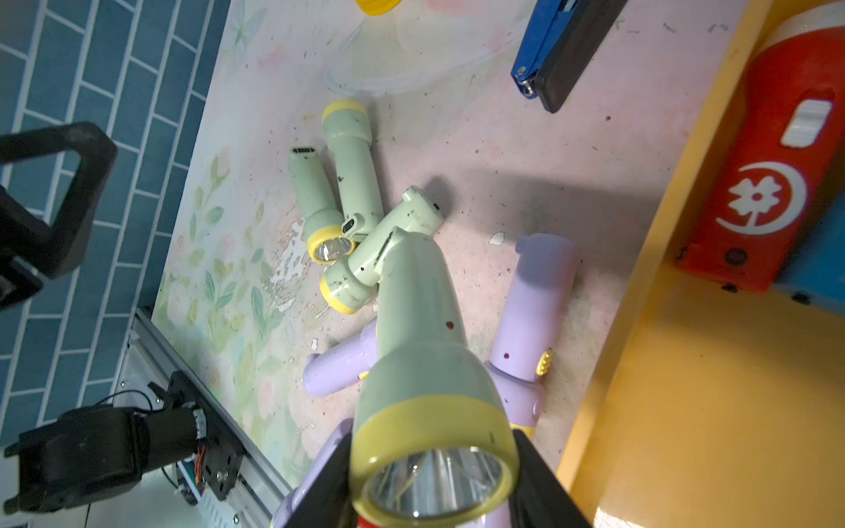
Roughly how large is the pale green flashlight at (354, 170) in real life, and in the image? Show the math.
Physical span: about 12.4 cm
Endpoints: (341, 100), (367, 235)
Apparent span = sqrt((367 - 341)^2 + (235 - 100)^2) = 137 px
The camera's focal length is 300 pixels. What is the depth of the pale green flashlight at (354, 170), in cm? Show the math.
Depth = focal length * physical span / apparent span = 300 * 12.4 / 137 = 27.2 cm
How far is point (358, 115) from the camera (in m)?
0.28
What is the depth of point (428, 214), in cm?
23.6
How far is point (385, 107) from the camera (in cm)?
30.8
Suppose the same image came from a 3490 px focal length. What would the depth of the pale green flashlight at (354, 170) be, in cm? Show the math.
Depth = focal length * physical span / apparent span = 3490 * 12.4 / 137 = 315.9 cm
